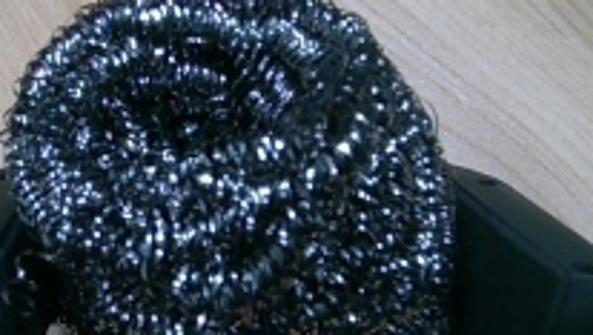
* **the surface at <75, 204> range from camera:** 6.9 centimeters
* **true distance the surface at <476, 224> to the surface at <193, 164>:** 3.7 centimeters
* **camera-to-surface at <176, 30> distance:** 7.3 centimeters
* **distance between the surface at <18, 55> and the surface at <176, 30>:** 7.8 centimeters
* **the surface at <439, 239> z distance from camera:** 8.0 centimeters
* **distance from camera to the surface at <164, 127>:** 7.3 centimeters
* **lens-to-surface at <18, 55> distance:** 13.4 centimeters
